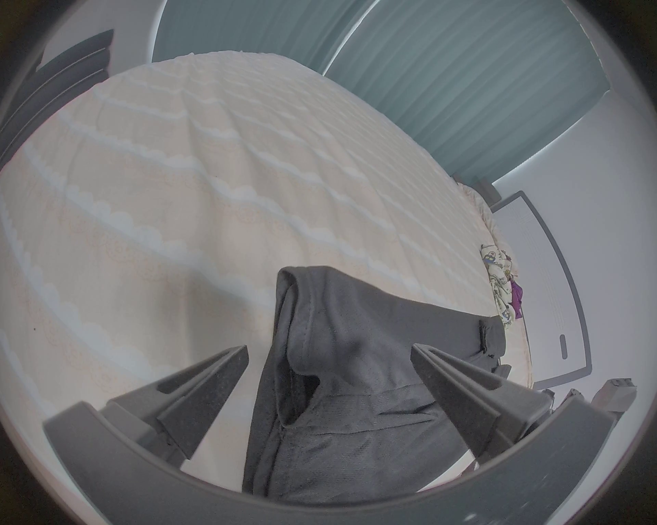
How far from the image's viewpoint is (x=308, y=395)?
0.11 m

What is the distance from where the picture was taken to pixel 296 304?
0.13 m

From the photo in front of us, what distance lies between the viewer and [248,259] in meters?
0.13

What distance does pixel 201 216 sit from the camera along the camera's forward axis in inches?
4.75

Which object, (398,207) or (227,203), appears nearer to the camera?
(227,203)

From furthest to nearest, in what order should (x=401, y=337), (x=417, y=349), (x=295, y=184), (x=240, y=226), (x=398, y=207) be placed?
(x=398, y=207)
(x=295, y=184)
(x=401, y=337)
(x=240, y=226)
(x=417, y=349)

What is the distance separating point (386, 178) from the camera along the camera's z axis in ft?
1.11

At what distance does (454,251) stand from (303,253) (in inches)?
16.11

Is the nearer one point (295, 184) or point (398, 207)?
point (295, 184)

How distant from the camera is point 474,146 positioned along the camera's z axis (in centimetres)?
112.6

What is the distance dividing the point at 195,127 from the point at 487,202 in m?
2.04

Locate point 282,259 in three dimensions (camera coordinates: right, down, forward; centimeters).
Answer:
(-3.7, -0.2, 14.5)

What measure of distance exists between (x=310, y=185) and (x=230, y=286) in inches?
5.90

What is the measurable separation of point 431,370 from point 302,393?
0.09 meters

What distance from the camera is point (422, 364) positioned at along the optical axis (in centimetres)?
7.8

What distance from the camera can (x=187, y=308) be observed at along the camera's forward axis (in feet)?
0.31

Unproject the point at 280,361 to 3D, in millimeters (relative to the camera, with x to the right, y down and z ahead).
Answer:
(-32, 65, 107)

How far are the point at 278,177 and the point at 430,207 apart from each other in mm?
409

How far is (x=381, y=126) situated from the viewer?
0.61 m

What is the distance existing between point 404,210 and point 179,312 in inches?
14.11

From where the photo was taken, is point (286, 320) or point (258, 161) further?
point (258, 161)

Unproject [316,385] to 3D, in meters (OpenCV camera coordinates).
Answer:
(-0.008, 0.086, 0.110)

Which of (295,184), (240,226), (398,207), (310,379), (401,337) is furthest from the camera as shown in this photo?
(398,207)
